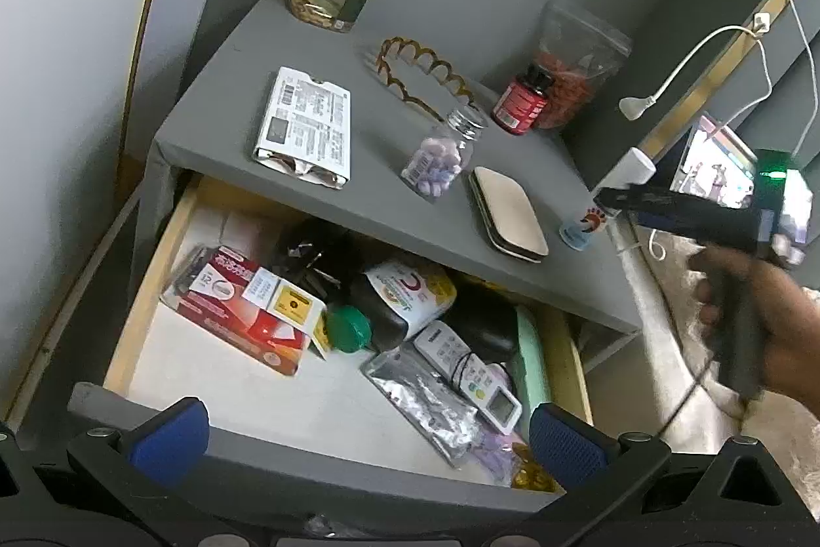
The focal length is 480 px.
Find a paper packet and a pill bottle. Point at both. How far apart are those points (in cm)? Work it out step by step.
Paper packet: pixel (308, 128), depth ≈ 36.5 cm
Pill bottle: pixel (442, 154), depth ≈ 38.3 cm
Offset in the image plane ≈ 10.9 cm
Depth offset = 38.3 - 36.5 = 1.8 cm
Distance = sqrt(offset in the image plane^2 + depth offset^2) = sqrt(10.9^2 + 1.8^2) = 11.0 cm
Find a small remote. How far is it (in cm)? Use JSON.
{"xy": [475, 372], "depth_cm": 47.9}
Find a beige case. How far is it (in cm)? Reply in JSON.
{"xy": [508, 213], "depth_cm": 43.2}
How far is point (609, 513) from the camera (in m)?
0.063
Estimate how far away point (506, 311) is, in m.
0.532
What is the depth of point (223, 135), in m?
0.336
